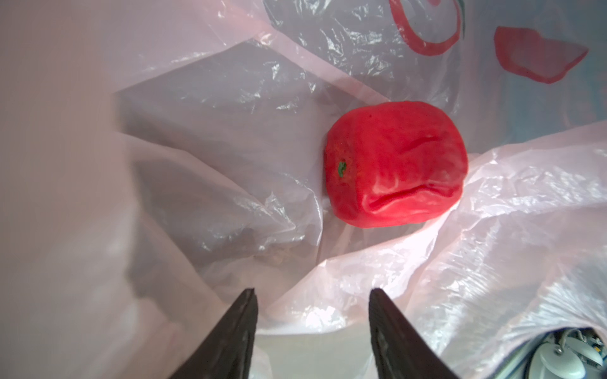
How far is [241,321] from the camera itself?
77mm

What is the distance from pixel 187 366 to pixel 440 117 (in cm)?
12.5

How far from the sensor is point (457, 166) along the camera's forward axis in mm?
90

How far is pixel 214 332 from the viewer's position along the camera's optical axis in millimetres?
69

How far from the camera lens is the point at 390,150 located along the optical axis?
8.8 cm

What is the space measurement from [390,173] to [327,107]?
0.216 feet

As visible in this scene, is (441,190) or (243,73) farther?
(243,73)

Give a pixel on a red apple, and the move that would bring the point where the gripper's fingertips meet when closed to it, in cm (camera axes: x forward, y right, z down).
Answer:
(393, 164), offset (-0.9, 3.5, -5.8)

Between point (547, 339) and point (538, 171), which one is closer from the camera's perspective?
point (538, 171)

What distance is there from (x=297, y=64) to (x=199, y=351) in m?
0.128

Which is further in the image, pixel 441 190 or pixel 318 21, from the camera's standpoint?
pixel 318 21

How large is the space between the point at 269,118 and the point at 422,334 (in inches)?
6.76

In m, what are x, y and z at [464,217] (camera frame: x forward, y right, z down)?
(0.129, 0.096, 0.019)

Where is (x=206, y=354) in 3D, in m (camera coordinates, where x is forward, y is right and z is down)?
(0.061, -0.029, 0.046)

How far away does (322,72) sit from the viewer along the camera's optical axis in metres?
0.128

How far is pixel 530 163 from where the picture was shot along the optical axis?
11.1 cm

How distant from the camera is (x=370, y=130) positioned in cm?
9.2

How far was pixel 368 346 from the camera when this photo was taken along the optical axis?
0.157 m
